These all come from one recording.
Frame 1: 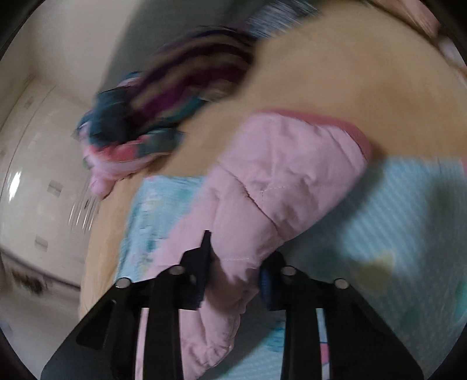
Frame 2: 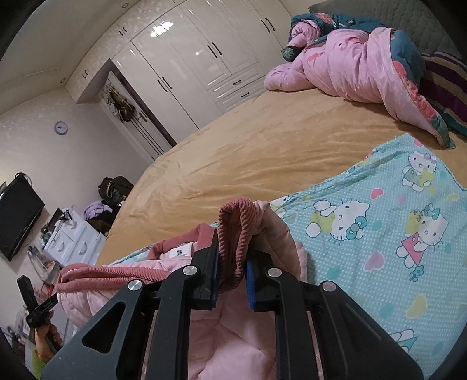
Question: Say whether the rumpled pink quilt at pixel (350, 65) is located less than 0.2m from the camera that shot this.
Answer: nope

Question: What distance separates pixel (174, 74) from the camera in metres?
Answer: 1.886

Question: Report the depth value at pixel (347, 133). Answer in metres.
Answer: 0.418

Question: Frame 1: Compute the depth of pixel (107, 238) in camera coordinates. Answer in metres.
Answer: 0.597

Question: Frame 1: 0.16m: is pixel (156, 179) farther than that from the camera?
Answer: yep

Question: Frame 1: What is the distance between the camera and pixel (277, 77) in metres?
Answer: 0.242

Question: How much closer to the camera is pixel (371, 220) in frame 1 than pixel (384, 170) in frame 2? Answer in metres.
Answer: 0.179

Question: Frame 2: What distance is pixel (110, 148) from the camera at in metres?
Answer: 2.400

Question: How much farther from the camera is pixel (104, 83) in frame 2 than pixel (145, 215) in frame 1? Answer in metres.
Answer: 1.691

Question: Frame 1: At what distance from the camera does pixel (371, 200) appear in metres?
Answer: 0.096

